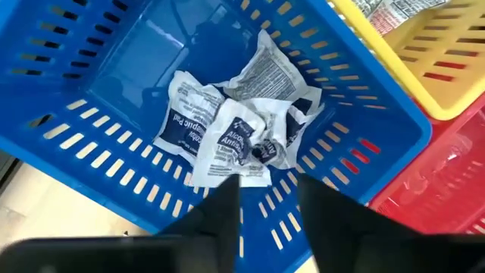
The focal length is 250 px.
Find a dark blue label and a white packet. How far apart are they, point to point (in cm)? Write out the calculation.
Dark blue label: pixel (184, 131), depth ≈ 13.7 cm
White packet: pixel (195, 99), depth ≈ 13.3 cm
Offset across the image ≈ 1.9 cm
Depth offset = 13.7 - 13.3 = 0.4 cm
Distance = sqrt(offset across the image^2 + depth offset^2) = sqrt(1.9^2 + 0.4^2) = 1.9 cm
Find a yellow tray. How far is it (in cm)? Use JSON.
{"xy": [433, 63], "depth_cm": 11.9}
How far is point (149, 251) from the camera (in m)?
0.035
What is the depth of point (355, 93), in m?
0.118
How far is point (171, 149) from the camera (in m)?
0.140
